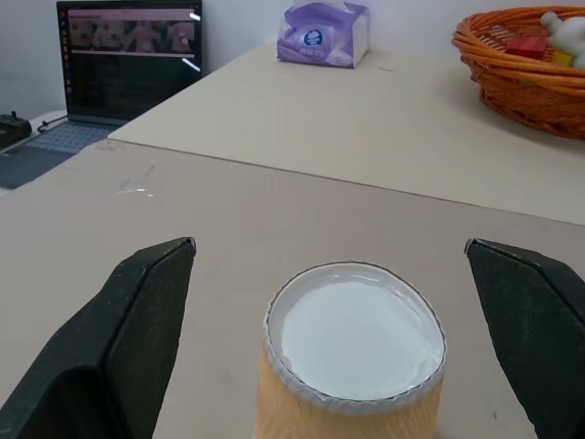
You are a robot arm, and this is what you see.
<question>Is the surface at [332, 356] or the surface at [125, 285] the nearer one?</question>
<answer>the surface at [125, 285]</answer>
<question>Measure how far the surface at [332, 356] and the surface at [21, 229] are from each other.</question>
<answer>28.1 cm</answer>
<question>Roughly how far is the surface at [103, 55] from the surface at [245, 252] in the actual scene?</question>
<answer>76.1 cm</answer>
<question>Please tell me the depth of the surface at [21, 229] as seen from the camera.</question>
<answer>29.6 cm</answer>
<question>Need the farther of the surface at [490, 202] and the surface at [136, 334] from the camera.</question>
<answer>the surface at [490, 202]</answer>
